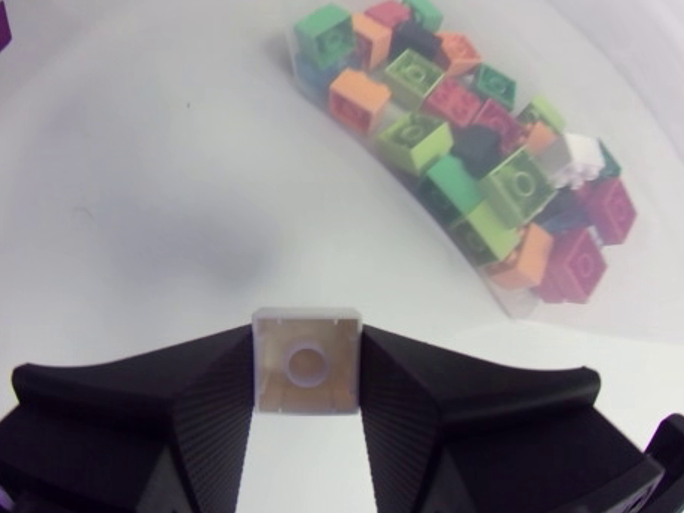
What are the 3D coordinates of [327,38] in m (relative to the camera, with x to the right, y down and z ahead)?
(-0.005, -0.107, 0.142)

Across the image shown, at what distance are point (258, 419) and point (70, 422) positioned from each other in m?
0.150

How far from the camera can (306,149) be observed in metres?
0.204

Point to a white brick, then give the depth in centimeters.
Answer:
(309,357), 9.6 centimeters

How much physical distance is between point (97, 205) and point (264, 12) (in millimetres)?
206

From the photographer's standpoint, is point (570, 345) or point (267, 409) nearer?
point (267, 409)

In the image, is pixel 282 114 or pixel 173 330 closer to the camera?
pixel 173 330

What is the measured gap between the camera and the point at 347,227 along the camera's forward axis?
0.645ft

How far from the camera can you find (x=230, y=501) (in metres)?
0.066

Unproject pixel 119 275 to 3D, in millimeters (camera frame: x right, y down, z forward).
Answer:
(-133, 13, 173)

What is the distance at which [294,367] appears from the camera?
0.095 metres

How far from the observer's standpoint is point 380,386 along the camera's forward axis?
0.246 ft

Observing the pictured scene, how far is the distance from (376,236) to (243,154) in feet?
0.315

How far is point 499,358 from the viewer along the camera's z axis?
0.192m

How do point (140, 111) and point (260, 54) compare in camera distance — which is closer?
point (140, 111)

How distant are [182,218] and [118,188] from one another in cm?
5.5

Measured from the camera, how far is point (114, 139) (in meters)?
0.190

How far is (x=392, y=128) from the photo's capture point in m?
0.166
